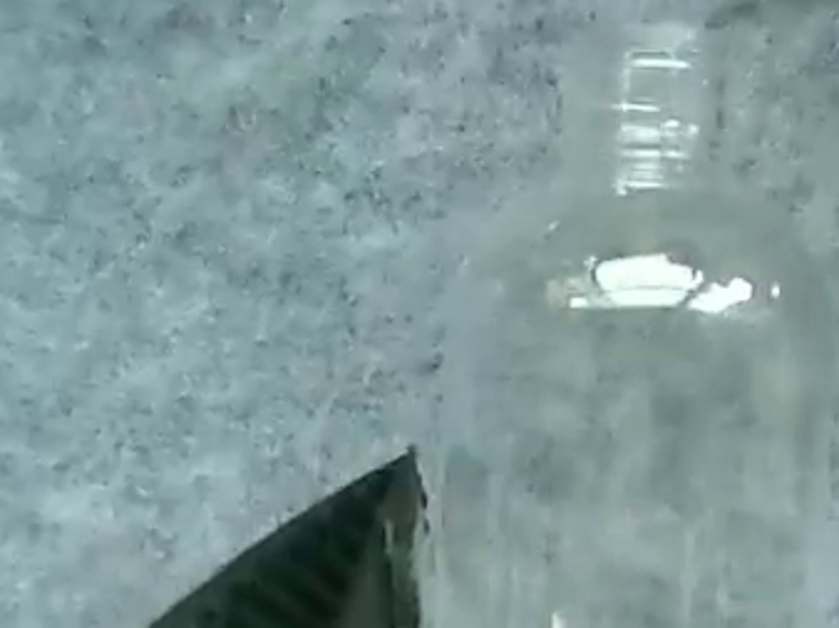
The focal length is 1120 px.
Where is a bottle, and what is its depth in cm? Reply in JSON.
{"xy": [636, 368], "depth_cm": 13.8}
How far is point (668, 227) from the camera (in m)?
0.140
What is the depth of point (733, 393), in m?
0.139
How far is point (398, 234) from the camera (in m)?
0.145
